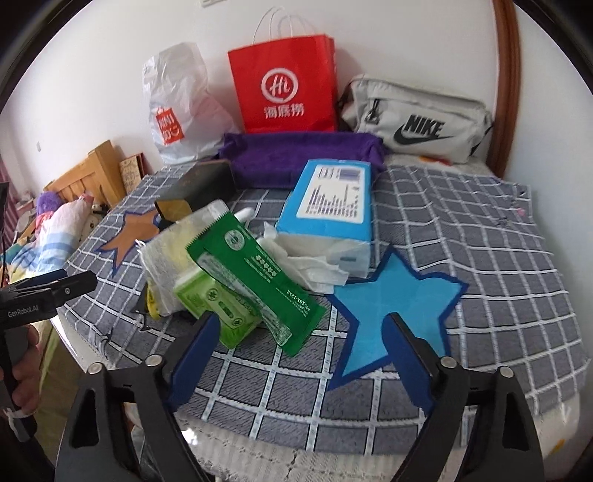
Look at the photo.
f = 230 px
(1) Does the blue tissue pack at (333, 200) measure wider than 1.6in across? Write 1 for yes and 0 for no.
Solution: 1
(2) For the log: distance between the blue tissue pack at (333, 200) and the green wrapper at (256, 270)?
Solution: Looks like 4.3in.
(3) which one is more distant the blue tissue pack at (333, 200) or the Nike pouch at (418, 122)
Solution: Farther: the Nike pouch
